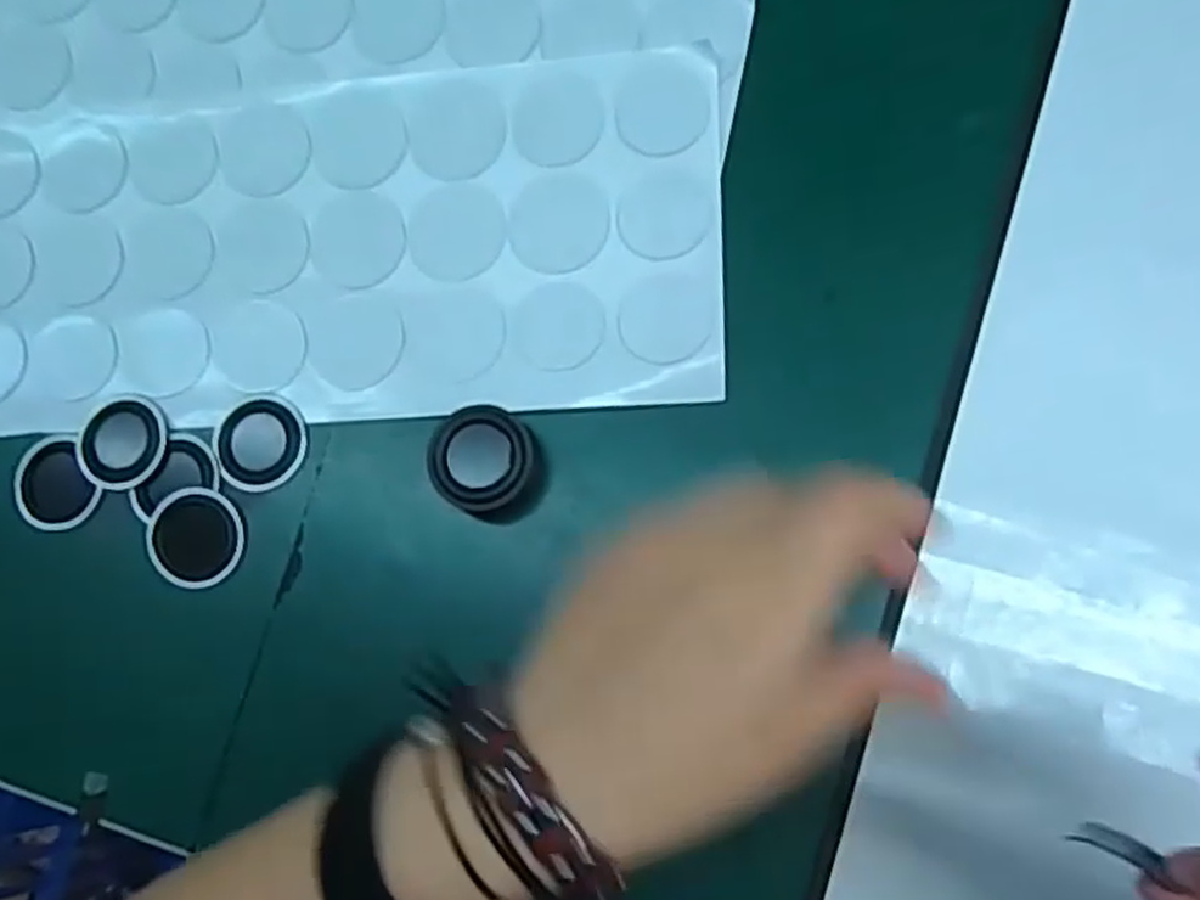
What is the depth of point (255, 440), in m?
0.357
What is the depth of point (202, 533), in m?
0.355
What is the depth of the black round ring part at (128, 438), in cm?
36.7
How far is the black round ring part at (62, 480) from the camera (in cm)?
37.2
